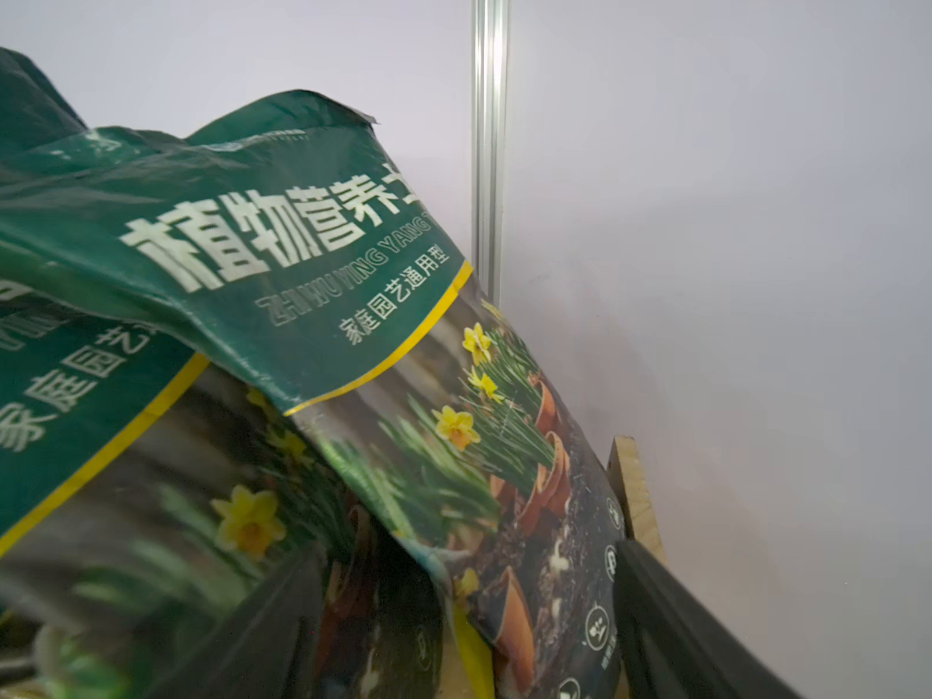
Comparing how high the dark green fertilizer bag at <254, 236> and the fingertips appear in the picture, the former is higher.
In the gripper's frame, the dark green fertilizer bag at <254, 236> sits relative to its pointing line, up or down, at 6 centimetres up.
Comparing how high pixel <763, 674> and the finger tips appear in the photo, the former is lower.
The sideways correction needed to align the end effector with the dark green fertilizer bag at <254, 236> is 8 centimetres to the left.
